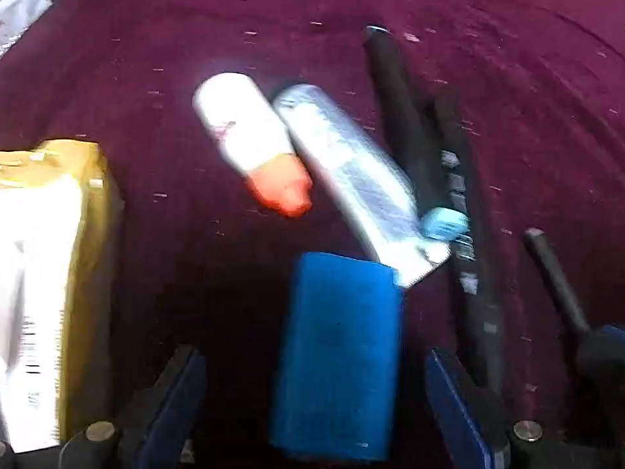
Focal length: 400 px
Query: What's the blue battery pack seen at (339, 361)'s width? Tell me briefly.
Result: I'd put it at 3.5 centimetres.
